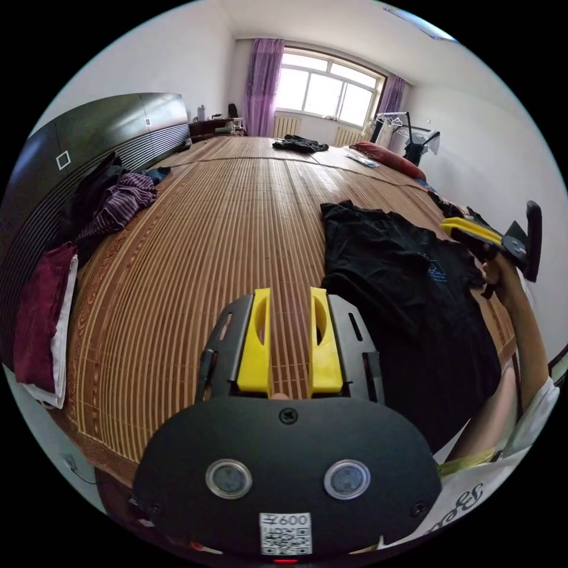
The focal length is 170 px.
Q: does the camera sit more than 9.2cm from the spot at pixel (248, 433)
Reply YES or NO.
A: NO.
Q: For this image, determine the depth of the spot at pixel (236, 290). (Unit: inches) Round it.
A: Looking through the camera, the spot at pixel (236, 290) is about 11in away.
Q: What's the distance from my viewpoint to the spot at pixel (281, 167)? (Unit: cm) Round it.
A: Relative to the camera, the spot at pixel (281, 167) sits at a depth of 65cm.
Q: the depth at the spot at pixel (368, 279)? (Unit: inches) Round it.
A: Relative to the camera, the spot at pixel (368, 279) sits at a depth of 13in.
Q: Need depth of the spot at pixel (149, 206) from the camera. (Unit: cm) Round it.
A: In this image, the depth of the spot at pixel (149, 206) is roughly 39cm.
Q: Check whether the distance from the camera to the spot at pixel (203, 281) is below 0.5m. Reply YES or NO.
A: YES.
